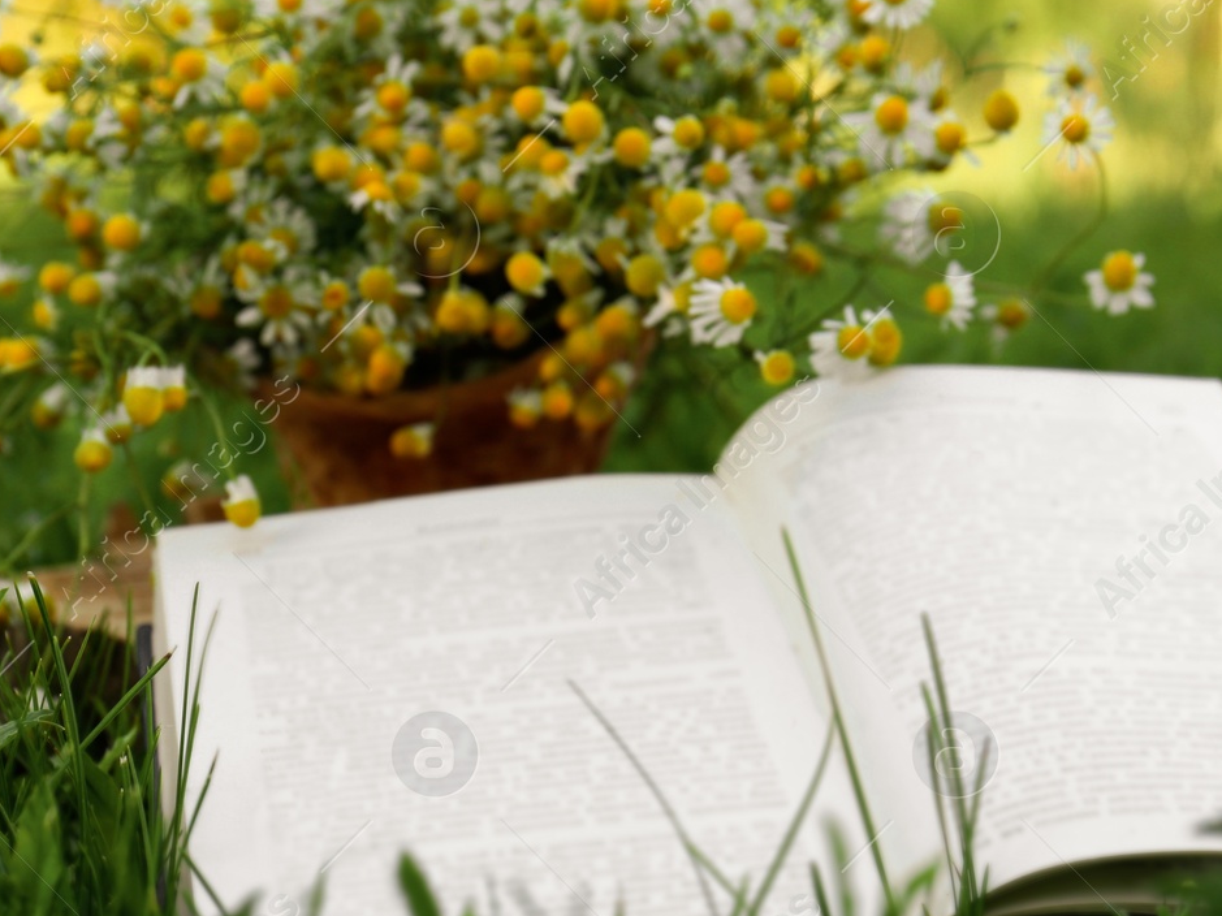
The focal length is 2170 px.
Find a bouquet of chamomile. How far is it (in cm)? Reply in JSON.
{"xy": [474, 165], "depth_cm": 58.3}
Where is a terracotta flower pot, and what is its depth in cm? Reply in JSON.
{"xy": [460, 453], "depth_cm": 61.8}
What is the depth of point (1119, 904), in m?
0.436
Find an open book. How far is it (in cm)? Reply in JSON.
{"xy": [728, 679], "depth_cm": 49.0}
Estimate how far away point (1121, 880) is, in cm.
44.0
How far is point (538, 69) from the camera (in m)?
0.579
